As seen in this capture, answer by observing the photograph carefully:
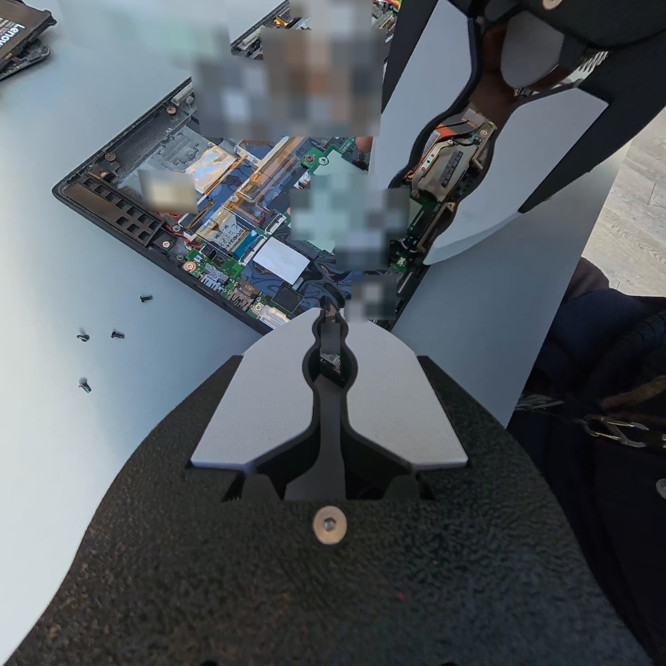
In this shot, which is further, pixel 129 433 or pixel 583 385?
pixel 583 385

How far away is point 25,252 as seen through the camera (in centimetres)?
16.2

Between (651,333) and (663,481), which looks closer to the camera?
(663,481)

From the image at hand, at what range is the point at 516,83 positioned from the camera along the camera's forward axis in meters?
0.12

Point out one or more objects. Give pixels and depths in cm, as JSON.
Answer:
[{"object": "grey table", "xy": [54, 151], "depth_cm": 17.9}, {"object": "opened laptop", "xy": [119, 202], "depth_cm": 16.9}, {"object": "black battery pack", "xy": [18, 39], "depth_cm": 18.1}]

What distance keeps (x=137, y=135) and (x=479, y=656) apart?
0.27 metres

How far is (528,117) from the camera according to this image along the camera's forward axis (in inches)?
4.22

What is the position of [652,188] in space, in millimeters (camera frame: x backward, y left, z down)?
(-1345, -1540, -694)

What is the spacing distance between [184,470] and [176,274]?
13.2 centimetres

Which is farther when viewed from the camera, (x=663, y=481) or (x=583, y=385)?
(x=583, y=385)

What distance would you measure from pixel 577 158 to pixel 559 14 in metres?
0.04

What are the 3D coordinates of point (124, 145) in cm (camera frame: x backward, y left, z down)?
(-18.1, 13.5, -12.1)

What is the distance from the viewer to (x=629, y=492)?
0.584ft

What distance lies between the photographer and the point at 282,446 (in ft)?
0.22

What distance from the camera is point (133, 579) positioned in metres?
0.04

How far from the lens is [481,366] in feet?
0.60

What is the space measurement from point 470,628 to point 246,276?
0.16m

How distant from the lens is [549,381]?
26.6cm
